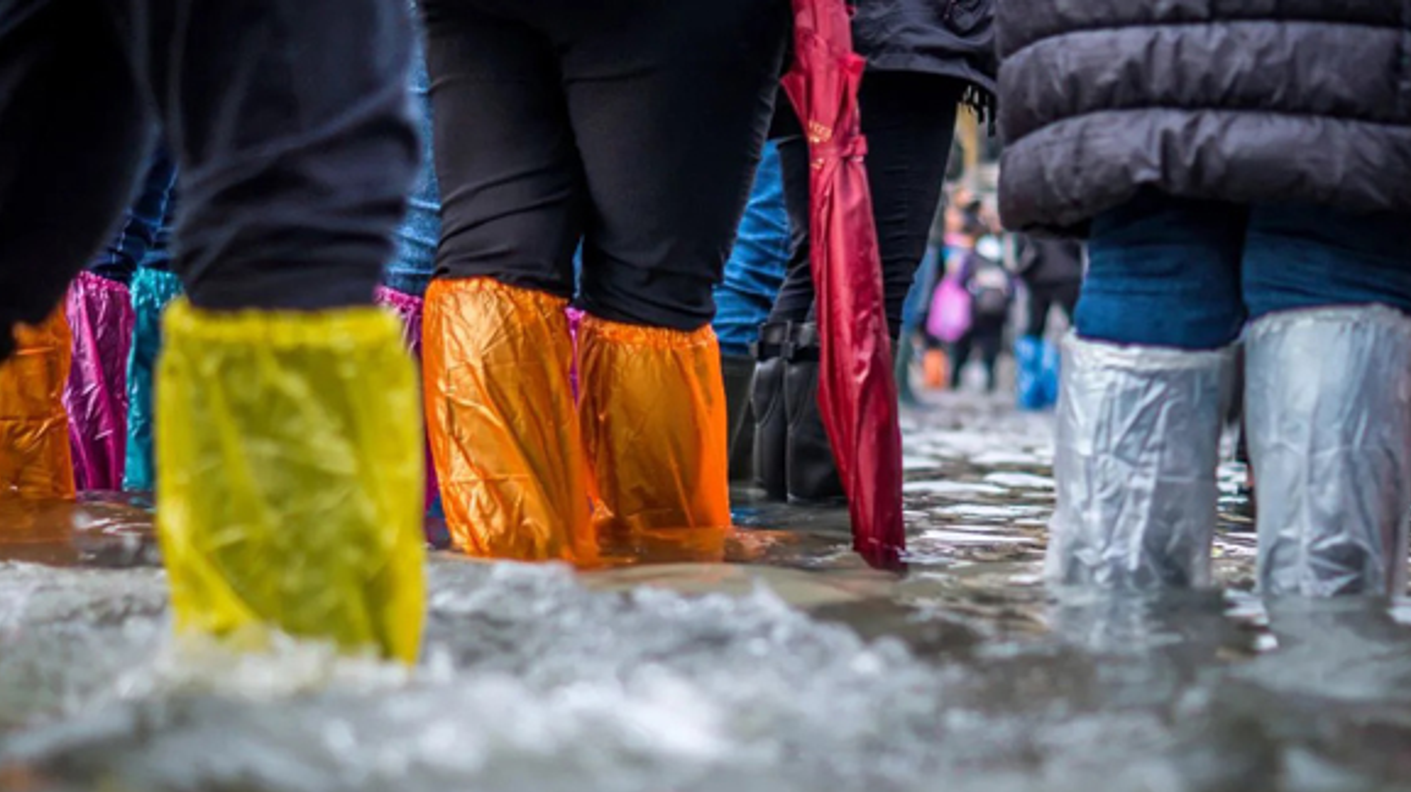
**Question:** closest to cam between the yellow plastic boot cover located at (292, 477) and the silver plastic boot cover located at (1333, 448)?
**Answer:** That's the yellow plastic boot cover.

**Question:** Find the real distance, not the image one, between the black rubber boot located at (739, 414) and the silver plastic boot cover located at (1333, 448). Answer in metres. Round it.
**Answer:** Close to 1.7m.

**Question:** Range to the black rubber boot located at (739, 414)? Answer in metres. Round it.
**Answer:** Maybe 4.5m.

**Question:** What distance separates the yellow plastic boot cover located at (292, 477) from the orange plastic boot cover located at (504, 421)? Answer in metres. Round it.
**Answer:** Close to 0.8m.

